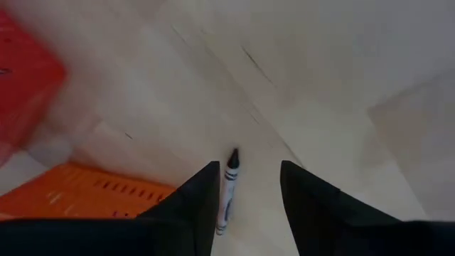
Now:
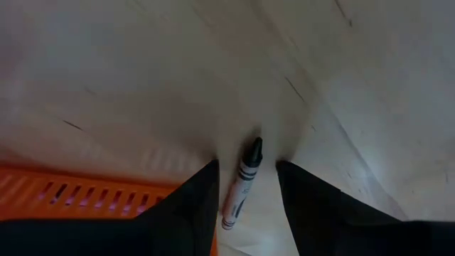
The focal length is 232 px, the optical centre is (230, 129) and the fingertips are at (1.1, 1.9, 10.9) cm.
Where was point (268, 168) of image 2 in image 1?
[246, 170]
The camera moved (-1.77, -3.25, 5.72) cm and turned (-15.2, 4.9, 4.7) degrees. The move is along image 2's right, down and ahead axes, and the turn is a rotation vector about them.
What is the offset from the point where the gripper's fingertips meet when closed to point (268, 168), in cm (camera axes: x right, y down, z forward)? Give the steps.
In image 1: (246, 170)
Lens distortion: small
With the camera's turn undone = (246, 170) rotated by (15.2, -4.9, -4.7) degrees = (227, 107)
Disparity in y = 107 - 168 = -61 px
Pixels from centre = 107 - 129 = -22 px
Depth = (focal length × move down - pixels from centre × move ahead) / disparity = (232 × (-3.25) - (-22) × 5.72) / (-61) = (-754 - (-125.84)) / (-61) = -628.16 / (-61) = 10.3 cm
Right of the camera = (x - centre x) × depth / focal length = (268 - 230) × 10.3 / 232 = 1.7 cm
Down from the camera = (y - centre y) × depth / focal length = (168 - 129) × 10.3 / 232 = 1.7 cm
Offset = (right, down, depth) - fingertips = (1.7, 1.7, 10.3) - (1.1, 1.9, 10.9) = (0.6, -0.2, -0.6) cm
Would closing now pinch that exact spot? yes
